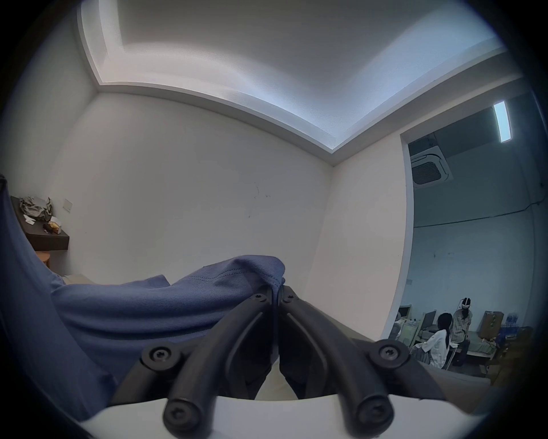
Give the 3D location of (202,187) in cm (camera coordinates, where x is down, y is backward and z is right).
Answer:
(-26.3, -122.8, -58.2)

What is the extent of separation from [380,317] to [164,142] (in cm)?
204.1

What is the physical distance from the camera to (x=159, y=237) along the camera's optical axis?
3.502 ft

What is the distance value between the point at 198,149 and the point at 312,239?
1.335 m

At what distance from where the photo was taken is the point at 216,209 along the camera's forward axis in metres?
1.251

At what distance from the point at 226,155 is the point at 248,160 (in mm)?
206

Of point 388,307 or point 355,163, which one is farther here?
point 355,163

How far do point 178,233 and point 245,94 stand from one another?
1486 mm

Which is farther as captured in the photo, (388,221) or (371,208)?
(371,208)

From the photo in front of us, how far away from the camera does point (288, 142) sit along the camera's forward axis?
1.550 metres

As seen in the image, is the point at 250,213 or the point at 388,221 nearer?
the point at 388,221

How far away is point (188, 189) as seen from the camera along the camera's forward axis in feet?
3.893

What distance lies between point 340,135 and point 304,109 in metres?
0.487

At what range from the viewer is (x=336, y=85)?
1108 millimetres

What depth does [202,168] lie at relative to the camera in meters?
1.242

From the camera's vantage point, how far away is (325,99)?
1.300m

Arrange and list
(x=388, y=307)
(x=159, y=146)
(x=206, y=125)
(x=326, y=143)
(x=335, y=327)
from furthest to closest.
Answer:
(x=326, y=143) > (x=206, y=125) > (x=159, y=146) > (x=388, y=307) > (x=335, y=327)

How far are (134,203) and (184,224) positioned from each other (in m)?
0.497

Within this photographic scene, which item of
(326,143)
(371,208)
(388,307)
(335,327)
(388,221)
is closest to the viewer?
(335,327)

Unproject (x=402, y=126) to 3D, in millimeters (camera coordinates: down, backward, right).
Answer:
(-705, -837, 977)

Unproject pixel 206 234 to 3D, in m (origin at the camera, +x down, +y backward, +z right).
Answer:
(0.114, -1.201, -0.525)

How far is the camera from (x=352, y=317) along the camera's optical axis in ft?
2.714

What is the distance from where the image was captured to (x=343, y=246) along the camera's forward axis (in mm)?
1180
